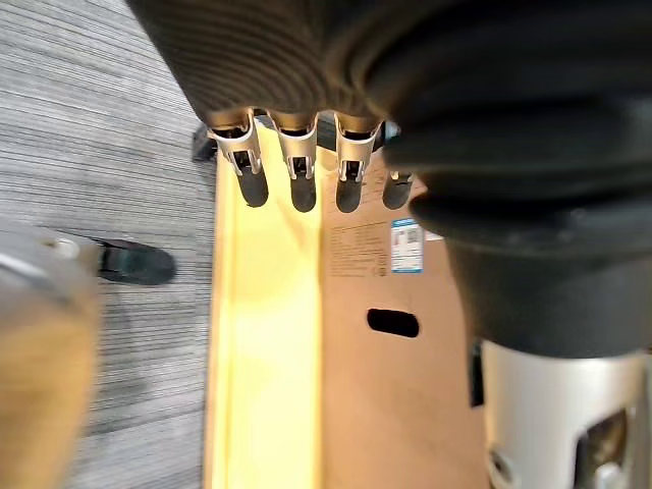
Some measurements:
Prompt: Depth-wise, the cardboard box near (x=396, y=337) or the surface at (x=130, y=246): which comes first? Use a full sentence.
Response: Looking at the cardboard box near (x=396, y=337) and the surface at (x=130, y=246), what sits nearer the lens is the cardboard box near (x=396, y=337).

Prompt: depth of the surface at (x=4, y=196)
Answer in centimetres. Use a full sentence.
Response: The surface at (x=4, y=196) is at a depth of 40.0 centimetres.

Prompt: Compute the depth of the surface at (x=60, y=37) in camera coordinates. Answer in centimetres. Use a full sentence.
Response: The image puts the surface at (x=60, y=37) at a depth of 43.9 centimetres.

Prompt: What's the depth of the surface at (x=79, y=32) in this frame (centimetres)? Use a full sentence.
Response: From the lens, the surface at (x=79, y=32) is about 45.3 centimetres away.

